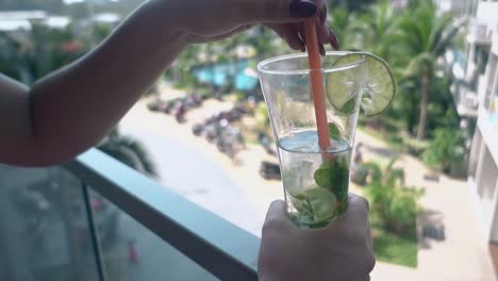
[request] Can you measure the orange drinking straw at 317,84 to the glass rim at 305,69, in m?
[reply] 0.018 meters
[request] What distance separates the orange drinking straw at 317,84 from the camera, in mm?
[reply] 498 millimeters
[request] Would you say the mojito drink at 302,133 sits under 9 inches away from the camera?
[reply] no
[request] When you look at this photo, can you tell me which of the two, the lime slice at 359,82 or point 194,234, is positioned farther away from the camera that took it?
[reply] point 194,234
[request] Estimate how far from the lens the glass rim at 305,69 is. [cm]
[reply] 50.9 centimeters
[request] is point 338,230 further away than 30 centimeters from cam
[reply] yes
